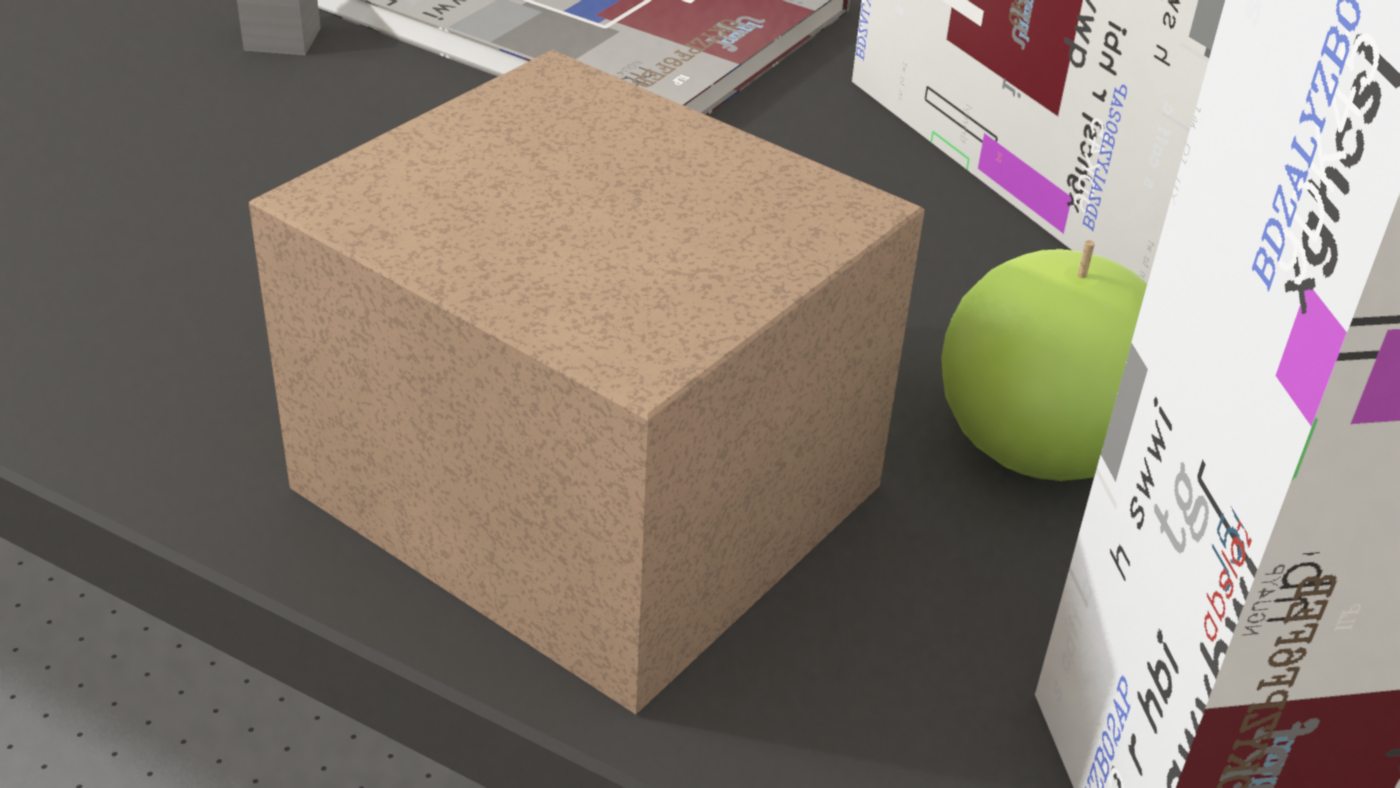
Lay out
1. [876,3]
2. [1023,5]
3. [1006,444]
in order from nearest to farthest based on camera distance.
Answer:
1. [1006,444]
2. [1023,5]
3. [876,3]

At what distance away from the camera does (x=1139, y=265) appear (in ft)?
1.66

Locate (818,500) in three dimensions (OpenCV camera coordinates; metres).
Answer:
(0.030, 0.027, 0.404)

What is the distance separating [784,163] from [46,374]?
0.22 meters

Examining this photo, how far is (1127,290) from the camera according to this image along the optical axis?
415 mm

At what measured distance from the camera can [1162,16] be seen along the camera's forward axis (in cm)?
46.7

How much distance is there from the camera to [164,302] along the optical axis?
0.48 metres

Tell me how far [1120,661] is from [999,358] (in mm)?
103

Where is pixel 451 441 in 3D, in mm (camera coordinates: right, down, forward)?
(-56, 11, 363)

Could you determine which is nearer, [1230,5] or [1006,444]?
[1230,5]

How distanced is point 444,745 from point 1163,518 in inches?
7.06

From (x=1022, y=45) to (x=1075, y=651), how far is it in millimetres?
241

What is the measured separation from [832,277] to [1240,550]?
114mm

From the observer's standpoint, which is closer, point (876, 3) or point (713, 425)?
point (713, 425)

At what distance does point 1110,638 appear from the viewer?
0.34 meters

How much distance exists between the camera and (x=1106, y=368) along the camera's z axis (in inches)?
15.89

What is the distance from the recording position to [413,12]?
0.62 metres

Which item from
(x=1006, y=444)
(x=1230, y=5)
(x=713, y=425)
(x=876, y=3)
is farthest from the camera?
(x=876, y=3)

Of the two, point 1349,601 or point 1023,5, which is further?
point 1023,5

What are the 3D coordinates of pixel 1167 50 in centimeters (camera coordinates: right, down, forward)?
(13.6, -10.0, 46.9)

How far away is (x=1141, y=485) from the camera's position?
0.32 meters

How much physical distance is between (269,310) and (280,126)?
203mm

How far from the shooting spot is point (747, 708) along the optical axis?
0.37 m
